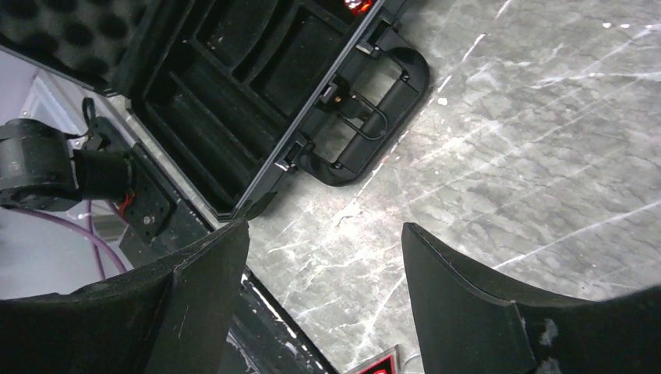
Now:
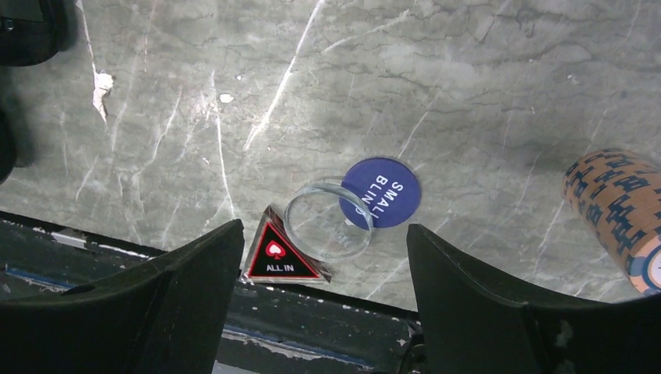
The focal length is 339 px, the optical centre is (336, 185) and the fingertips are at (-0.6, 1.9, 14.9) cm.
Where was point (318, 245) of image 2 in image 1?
out of view
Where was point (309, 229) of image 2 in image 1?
out of view
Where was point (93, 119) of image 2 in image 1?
[326, 222]
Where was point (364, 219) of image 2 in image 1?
out of view
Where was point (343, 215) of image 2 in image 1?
out of view
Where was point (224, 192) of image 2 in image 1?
[373, 315]
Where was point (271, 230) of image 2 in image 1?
[389, 361]
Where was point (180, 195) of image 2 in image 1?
[340, 296]
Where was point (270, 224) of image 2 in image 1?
[392, 357]
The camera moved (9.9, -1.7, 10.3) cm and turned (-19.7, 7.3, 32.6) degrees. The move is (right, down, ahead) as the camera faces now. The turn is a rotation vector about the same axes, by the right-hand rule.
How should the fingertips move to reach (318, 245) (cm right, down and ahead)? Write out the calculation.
Match in image 1: out of view, so can't triangulate
Depth ~ 22.8 cm
Right of the camera = (x - centre x) * depth / focal length = (318 - 336) * 22.8 / 339 = -1.2 cm
Down from the camera = (y - centre y) * depth / focal length = (245 - 185) * 22.8 / 339 = 4.0 cm
From the fingertips = (right, down, depth) - fingertips = (-1.2, 4.0, 22.8) - (-0.6, 1.9, 14.9) = (-0.6, 2.1, 7.9) cm
Would the fingertips close on that exact spot? no
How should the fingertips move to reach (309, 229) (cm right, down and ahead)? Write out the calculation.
Match in image 1: out of view, so can't triangulate
Depth ~ 22.3 cm
Right of the camera = (x - centre x) * depth / focal length = (309 - 336) * 22.3 / 339 = -1.8 cm
Down from the camera = (y - centre y) * depth / focal length = (229 - 185) * 22.3 / 339 = 2.9 cm
From the fingertips = (right, down, depth) - fingertips = (-1.8, 2.9, 22.3) - (-0.6, 1.9, 14.9) = (-1.2, 1.0, 7.4) cm
Would the fingertips close on that exact spot? no
